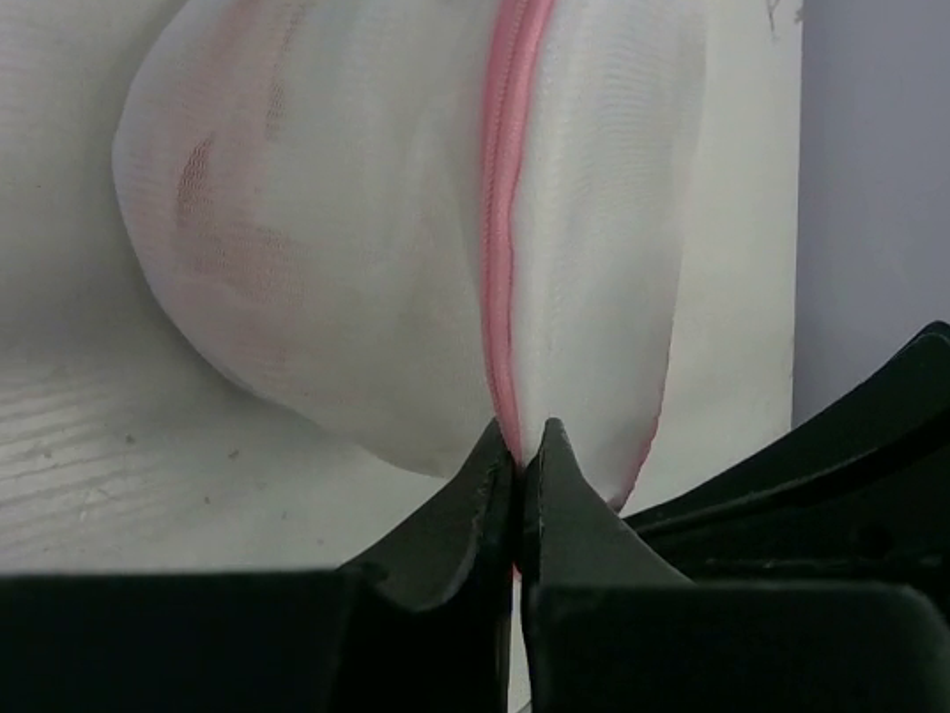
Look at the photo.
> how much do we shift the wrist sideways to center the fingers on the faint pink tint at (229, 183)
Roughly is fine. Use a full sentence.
Measured left/right from the fingertips, the faint pink tint at (229, 183) sits 0.07 meters to the left.
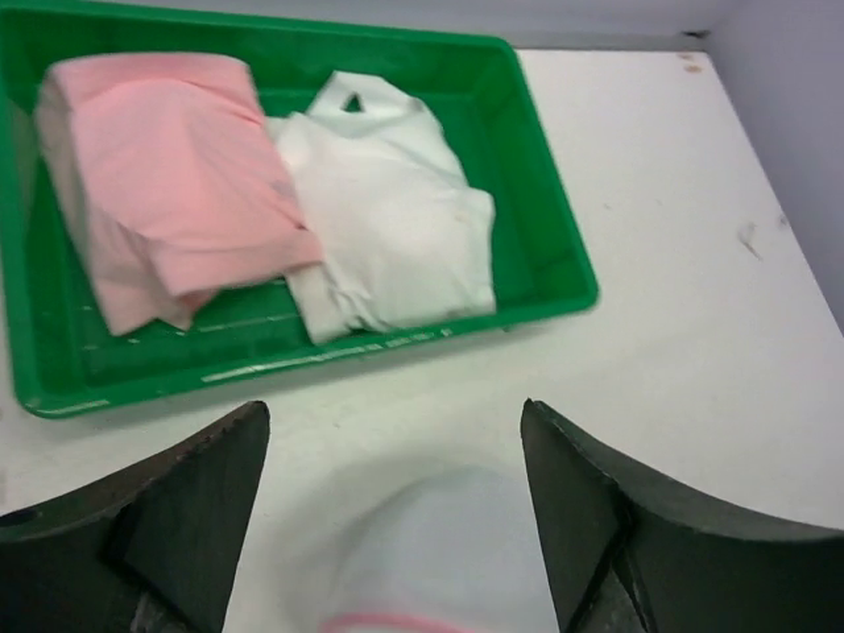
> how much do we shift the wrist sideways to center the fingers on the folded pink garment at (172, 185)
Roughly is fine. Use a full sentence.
Measured left/right from the fingertips, the folded pink garment at (172, 185) sits 0.14 meters to the left.
